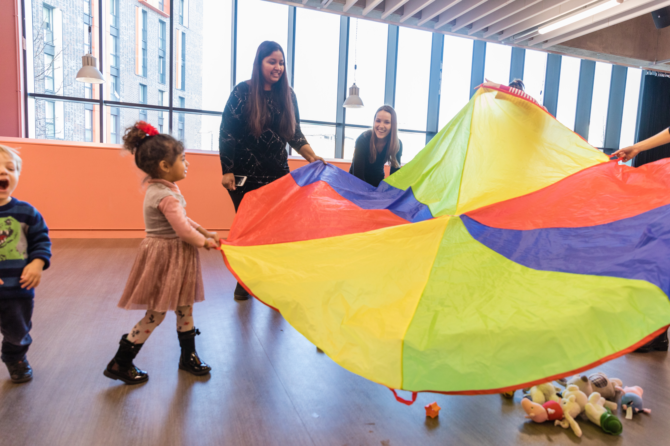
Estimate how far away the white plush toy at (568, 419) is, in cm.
129.9
